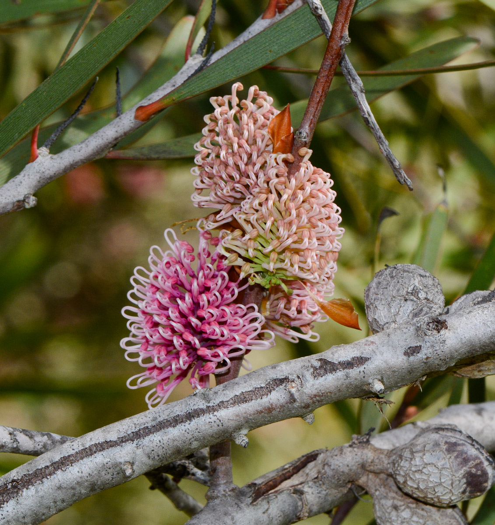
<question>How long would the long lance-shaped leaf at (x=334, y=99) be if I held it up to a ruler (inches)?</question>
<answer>4.5 inches.</answer>
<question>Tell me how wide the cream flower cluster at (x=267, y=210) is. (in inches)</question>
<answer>1.2 inches.</answer>
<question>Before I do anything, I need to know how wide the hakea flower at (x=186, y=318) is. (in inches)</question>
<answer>1.5 inches.</answer>
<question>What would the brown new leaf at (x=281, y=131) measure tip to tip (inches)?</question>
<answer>0.4 inches.</answer>
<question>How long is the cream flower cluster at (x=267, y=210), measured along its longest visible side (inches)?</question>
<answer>2.4 inches.</answer>
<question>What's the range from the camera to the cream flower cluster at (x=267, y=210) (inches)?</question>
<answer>6.8 inches.</answer>
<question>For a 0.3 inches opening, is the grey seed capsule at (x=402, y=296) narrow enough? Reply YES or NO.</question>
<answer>NO.</answer>
